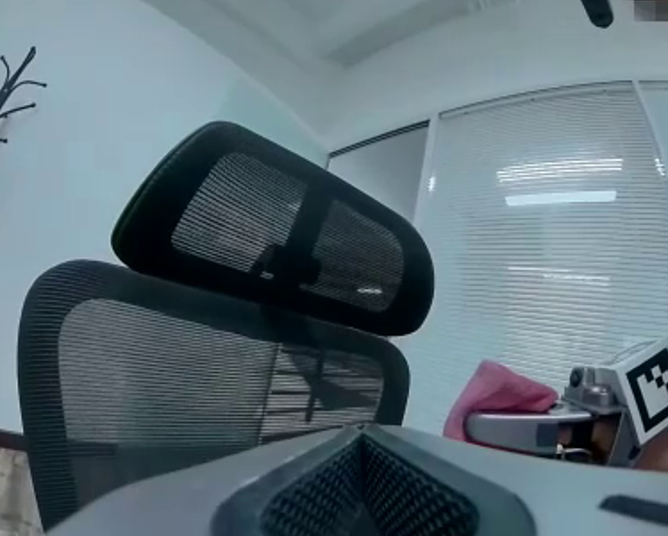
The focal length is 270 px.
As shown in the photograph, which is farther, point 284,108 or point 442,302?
point 284,108

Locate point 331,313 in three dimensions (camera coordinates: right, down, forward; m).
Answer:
(-0.004, 0.058, 0.338)

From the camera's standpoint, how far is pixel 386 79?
75.12 inches

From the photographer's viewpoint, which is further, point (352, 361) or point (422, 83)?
point (422, 83)

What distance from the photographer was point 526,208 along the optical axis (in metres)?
0.99

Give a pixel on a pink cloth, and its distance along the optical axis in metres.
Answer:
(506,386), 0.186 metres

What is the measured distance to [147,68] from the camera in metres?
1.19

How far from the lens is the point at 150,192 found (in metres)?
0.18

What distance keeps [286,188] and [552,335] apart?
1.03 m

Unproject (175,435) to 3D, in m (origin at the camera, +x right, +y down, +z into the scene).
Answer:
(-0.177, 0.179, 0.244)

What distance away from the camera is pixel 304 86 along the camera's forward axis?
2.10 metres

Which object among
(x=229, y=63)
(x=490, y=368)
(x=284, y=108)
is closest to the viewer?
(x=490, y=368)

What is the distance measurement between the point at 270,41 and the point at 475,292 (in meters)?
2.43

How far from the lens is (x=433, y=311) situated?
3.728 ft

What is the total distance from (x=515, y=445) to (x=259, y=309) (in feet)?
1.00

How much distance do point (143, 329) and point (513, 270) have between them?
1164mm

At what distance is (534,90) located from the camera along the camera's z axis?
1034 millimetres

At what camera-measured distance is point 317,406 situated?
0.36m
